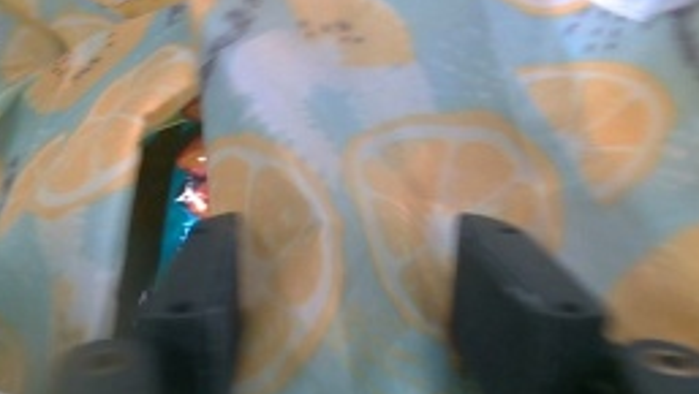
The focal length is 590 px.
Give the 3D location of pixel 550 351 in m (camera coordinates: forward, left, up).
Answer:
(0.080, -0.026, -0.021)

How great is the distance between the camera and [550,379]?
0.081 m

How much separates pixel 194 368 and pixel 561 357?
0.160 ft

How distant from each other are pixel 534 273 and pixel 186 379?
52 mm

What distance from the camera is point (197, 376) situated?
0.077 meters

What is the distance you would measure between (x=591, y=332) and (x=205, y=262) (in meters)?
0.054

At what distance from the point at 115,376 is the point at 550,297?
5.7 cm

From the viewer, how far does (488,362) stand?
0.305ft

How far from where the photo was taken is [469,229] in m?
0.107

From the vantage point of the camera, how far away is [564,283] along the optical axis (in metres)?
0.086

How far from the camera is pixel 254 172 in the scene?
0.430 feet

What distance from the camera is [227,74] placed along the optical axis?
0.144 metres

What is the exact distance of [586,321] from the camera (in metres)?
0.079

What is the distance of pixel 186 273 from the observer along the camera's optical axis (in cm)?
8.3

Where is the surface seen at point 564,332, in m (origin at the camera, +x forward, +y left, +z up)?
(0.079, -0.028, -0.018)

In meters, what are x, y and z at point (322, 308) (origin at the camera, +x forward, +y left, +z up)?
(0.110, 0.005, -0.021)

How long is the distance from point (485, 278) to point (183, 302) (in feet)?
0.152
